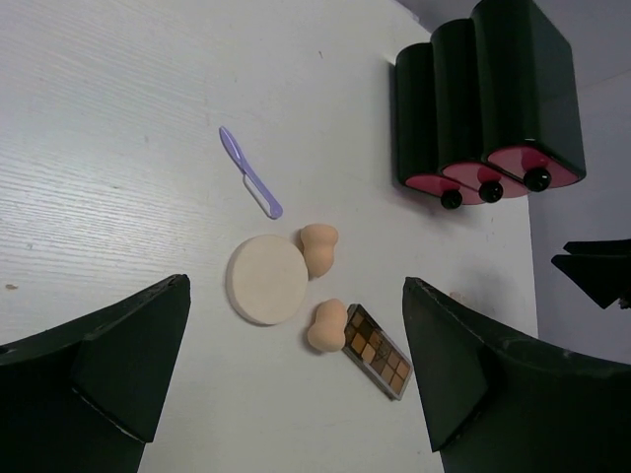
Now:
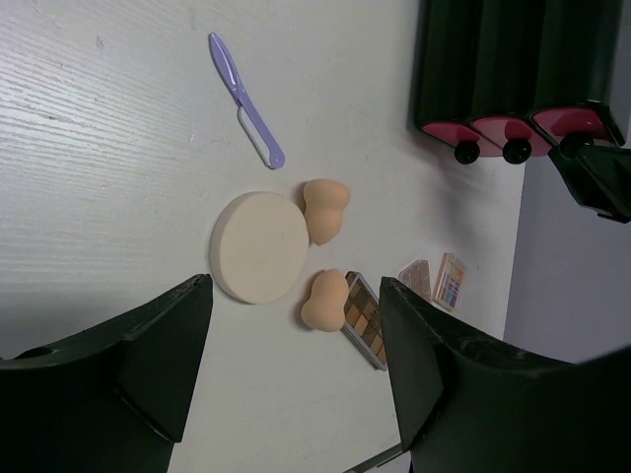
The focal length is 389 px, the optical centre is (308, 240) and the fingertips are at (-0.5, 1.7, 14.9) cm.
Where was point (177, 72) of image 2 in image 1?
[198, 153]
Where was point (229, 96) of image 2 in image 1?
[236, 167]
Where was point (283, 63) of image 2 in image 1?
[277, 142]
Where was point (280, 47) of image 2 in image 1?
[274, 132]
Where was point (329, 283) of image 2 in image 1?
[330, 308]
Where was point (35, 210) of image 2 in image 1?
[102, 247]
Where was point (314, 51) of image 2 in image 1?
[302, 132]
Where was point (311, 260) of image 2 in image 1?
[313, 293]
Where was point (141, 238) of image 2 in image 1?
[173, 269]
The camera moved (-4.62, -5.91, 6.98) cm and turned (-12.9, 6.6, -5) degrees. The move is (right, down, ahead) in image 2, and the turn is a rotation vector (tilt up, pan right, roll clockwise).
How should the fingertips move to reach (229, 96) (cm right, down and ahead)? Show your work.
Match in image 1: (236, 167)
Lens distortion: small
With the camera's turn undone = (236, 167) rotated by (12.9, -6.6, 5) degrees = (192, 58)
Parallax in y = 58 - 96 = -38 px
Pixels from centre = 58 - 240 = -182 px
Depth = (focal length * move down - pixels from centre * move ahead) / parallax = (389 * (-5.91) - (-182) * 6.98) / (-38) = (-2298.99 - (-1270.36)) / (-38) = -1028.63 / (-38) = 27.1 cm
Right of the camera = (x - centre x) * depth / focal length = (229 - 308) * 27.1 / 389 = -5.5 cm
Down from the camera = (y - centre y) * depth / focal length = (96 - 240) * 27.1 / 389 = -10.0 cm
Offset = (right, down, depth) - fingertips = (-5.5, -10.0, 27.1) - (-0.5, 1.7, 14.9) = (-5.0, -11.7, 12.2) cm
Would closing now pinch that exact spot? no
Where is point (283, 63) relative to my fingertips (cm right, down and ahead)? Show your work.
Match in image 1: (277, 142)
Lens distortion: small
With the camera's turn undone = (277, 142) rotated by (12.9, -6.6, 5) degrees = (240, 34)
Parallax in x = 240 - 283 = -43 px
Pixels from centre = 240 - 308 = -68 px
Depth = (focal length * move right - pixels from centre * move ahead) / parallax = (389 * (-4.62) - (-68) * 6.98) / (-43) = (-1797.18 - (-474.64)) / (-43) = -1322.54 / (-43) = 30.8 cm
Right of the camera = (x - centre x) * depth / focal length = (283 - 308) * 30.8 / 389 = -2.0 cm
Down from the camera = (y - centre y) * depth / focal length = (63 - 240) * 30.8 / 389 = -14.0 cm
Offset = (right, down, depth) - fingertips = (-2.0, -14.0, 30.8) - (-0.5, 1.7, 14.9) = (-1.5, -15.7, 15.9) cm
Would closing now pinch that exact spot? no
